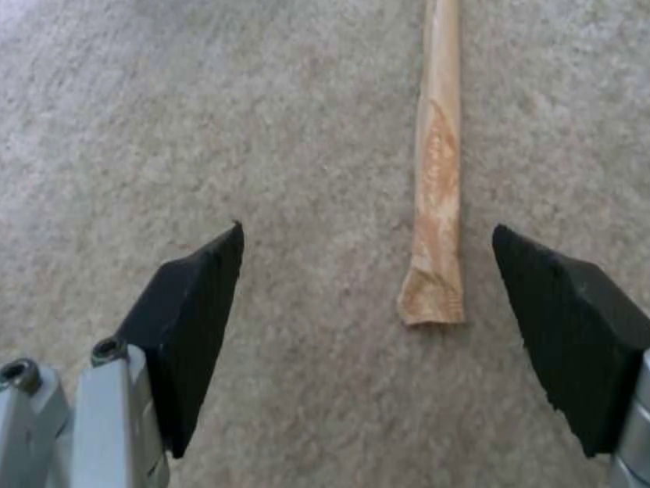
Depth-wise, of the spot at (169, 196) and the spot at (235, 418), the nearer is the spot at (235, 418).
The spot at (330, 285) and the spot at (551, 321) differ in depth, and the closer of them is the spot at (551, 321).
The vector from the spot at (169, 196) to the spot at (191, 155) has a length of 2.1 centimetres.
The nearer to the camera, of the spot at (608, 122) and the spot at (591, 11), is the spot at (608, 122).
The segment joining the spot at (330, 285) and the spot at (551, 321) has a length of 7.6 centimetres.
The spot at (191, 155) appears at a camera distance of 20.2 centimetres.
